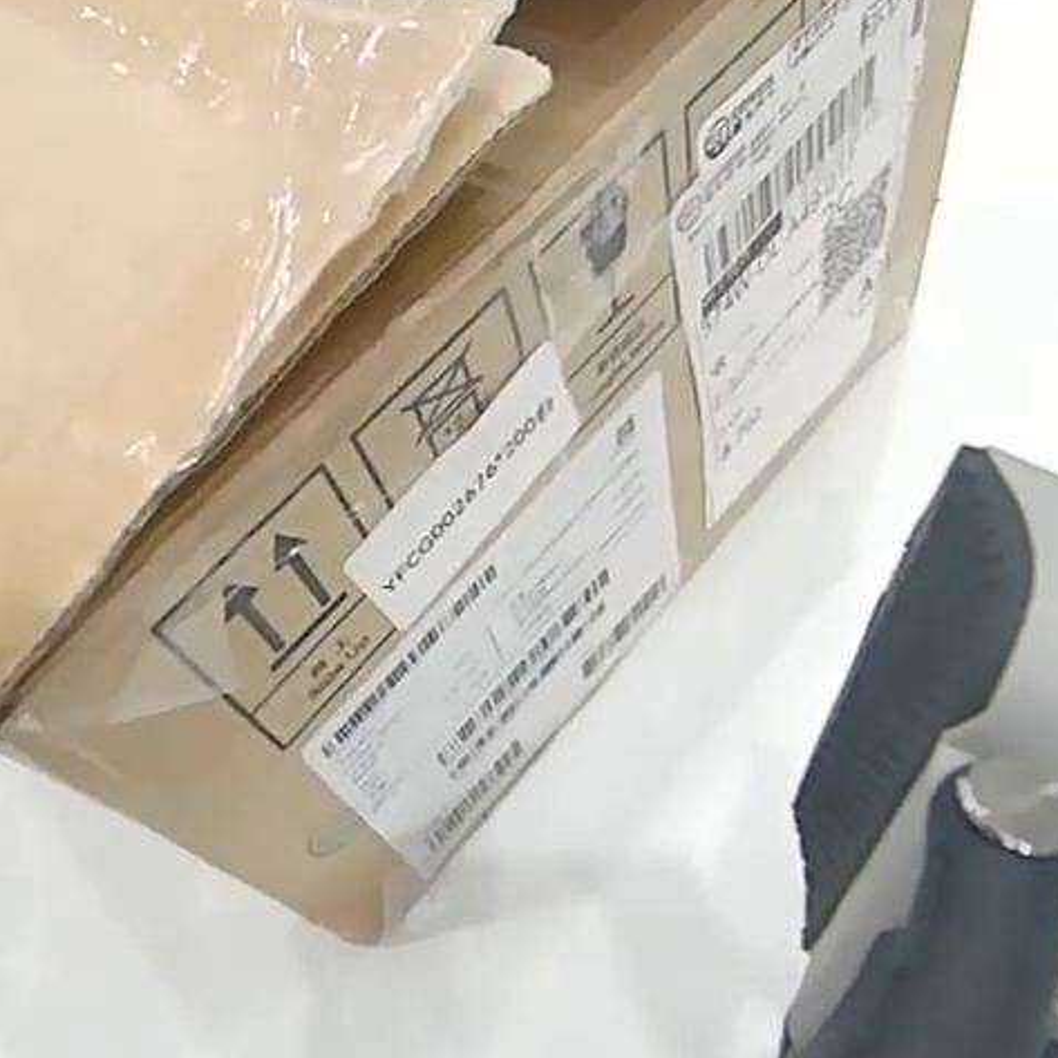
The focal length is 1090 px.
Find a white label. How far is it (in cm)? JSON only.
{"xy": [526, 419], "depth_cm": 19.0}
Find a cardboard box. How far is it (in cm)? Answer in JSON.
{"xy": [278, 166], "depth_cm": 15.3}
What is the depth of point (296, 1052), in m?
0.262
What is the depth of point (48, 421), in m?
0.152
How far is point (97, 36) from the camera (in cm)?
18.4
